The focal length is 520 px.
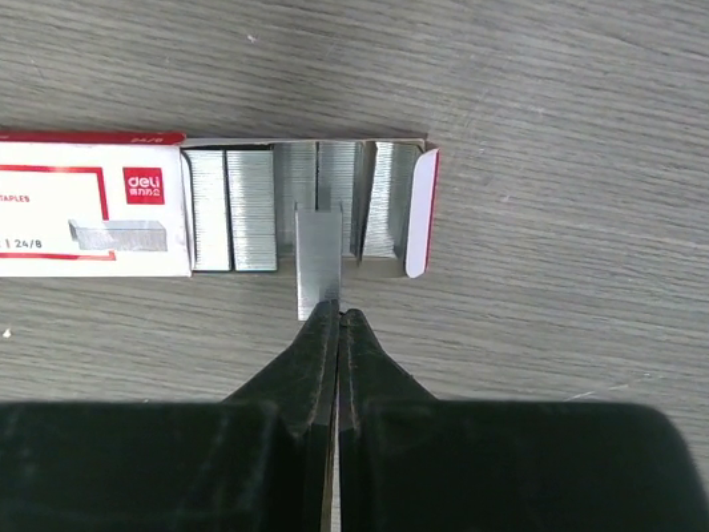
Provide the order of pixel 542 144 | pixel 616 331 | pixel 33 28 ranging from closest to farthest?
pixel 33 28, pixel 542 144, pixel 616 331

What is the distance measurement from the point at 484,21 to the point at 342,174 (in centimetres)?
5.4

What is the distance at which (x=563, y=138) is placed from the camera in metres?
0.149

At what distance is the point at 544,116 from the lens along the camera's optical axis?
0.478 feet

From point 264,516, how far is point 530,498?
0.019 meters

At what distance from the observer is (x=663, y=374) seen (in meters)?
0.192

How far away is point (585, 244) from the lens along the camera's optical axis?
0.541 feet

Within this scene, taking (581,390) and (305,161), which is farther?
(581,390)

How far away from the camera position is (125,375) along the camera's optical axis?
6.97 inches

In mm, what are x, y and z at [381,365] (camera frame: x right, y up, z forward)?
(5, -19, 99)

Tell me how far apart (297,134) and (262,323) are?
6.3cm

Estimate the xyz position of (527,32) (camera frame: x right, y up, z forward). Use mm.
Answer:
(45, 61, 135)

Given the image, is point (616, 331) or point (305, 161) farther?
point (616, 331)

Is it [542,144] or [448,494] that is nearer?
[448,494]

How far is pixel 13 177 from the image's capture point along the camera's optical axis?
132 mm

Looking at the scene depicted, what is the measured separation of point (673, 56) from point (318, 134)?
9.9 cm

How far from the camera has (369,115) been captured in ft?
0.467

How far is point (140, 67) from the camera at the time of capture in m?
0.133

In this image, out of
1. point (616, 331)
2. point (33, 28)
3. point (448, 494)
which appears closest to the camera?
point (448, 494)

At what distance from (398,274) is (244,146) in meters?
0.062

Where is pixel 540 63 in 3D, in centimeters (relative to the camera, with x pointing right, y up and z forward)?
(5.0, 5.5, 13.9)

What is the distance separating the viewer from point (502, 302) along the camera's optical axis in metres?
0.173

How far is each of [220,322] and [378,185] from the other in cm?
6.9
